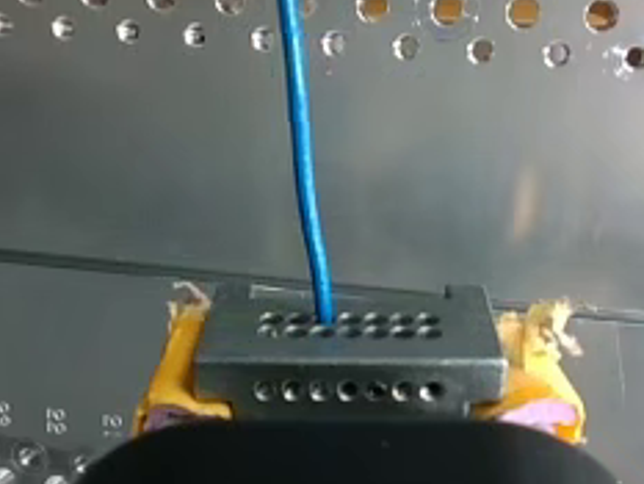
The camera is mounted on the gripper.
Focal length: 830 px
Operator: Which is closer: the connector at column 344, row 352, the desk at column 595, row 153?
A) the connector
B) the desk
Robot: A
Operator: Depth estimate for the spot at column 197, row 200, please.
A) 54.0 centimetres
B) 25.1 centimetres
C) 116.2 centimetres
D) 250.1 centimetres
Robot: B
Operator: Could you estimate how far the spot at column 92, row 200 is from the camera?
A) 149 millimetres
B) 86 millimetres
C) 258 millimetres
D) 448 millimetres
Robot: C
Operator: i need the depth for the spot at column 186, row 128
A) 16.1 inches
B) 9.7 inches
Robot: B
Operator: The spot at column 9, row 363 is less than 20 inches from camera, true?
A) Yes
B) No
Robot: A
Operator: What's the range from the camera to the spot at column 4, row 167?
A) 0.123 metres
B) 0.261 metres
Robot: B
